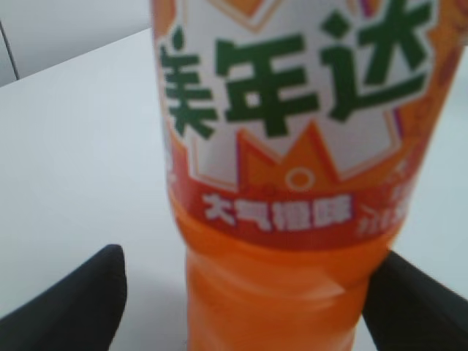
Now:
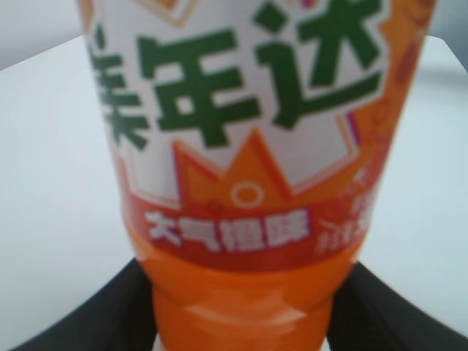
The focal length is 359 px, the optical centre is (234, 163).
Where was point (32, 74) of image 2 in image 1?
[103, 62]
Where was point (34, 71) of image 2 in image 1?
[105, 59]
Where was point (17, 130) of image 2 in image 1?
[91, 112]
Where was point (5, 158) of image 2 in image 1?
[80, 136]
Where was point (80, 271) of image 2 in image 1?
[145, 243]
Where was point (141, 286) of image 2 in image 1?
on the gripper
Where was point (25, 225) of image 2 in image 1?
[97, 197]
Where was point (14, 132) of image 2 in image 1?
[87, 114]
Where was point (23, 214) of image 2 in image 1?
[95, 188]
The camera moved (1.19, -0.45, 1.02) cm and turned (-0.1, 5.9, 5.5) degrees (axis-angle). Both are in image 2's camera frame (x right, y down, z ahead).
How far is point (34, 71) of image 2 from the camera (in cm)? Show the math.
In image 1: (105, 59)
Lens distortion: small
With the camera's turn undone = (105, 59) rotated by (0.1, -5.9, -5.5) degrees = (51, 69)
Shift in x = 51 − 34 = 17 px
Pixels from centre = 51 − 234 = -183 px
Depth = (focal length × move right − pixels from centre × move ahead) / shift = (359 × 1.19 − (-183) × 1.02) / 17 = (427.21 − (-186.66)) / 17 = 613.87 / 17 = 36.1 cm
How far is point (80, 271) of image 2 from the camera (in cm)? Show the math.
In image 1: (145, 243)
Lens distortion: small
With the camera's turn undone = (145, 243) rotated by (0.1, -5.9, -5.5) degrees = (113, 255)
Shift in x = 113 − 80 = 33 px
Pixels from centre = 113 − 234 = -121 px
Depth = (focal length × move right − pixels from centre × move ahead) / shift = (359 × 1.19 − (-121) × 1.02) / 33 = (427.21 − (-123.42)) / 33 = 550.63 / 33 = 16.7 cm
